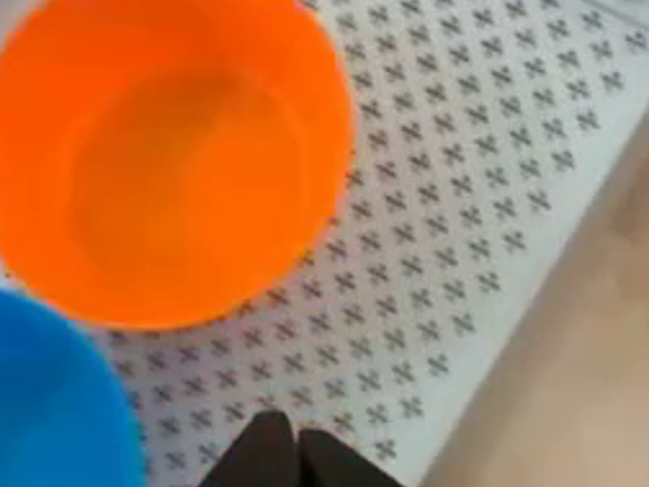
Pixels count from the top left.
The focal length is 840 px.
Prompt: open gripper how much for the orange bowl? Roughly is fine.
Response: Around 0.12 m.

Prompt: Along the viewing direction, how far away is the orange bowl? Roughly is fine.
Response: Around 0.30 m.

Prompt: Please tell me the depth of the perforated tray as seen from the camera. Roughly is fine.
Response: Around 0.28 m.

